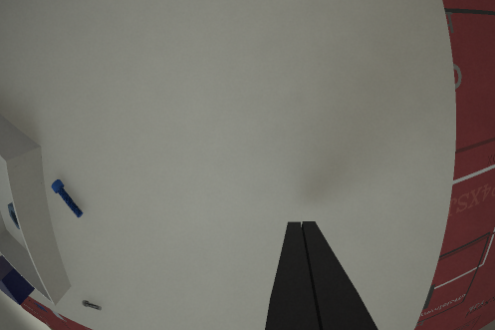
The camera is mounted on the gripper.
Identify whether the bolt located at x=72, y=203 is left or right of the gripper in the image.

left

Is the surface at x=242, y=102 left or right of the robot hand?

left

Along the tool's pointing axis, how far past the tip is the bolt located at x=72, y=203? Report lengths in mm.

11 millimetres

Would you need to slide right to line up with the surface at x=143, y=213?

no

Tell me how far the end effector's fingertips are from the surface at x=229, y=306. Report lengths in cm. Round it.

10 centimetres

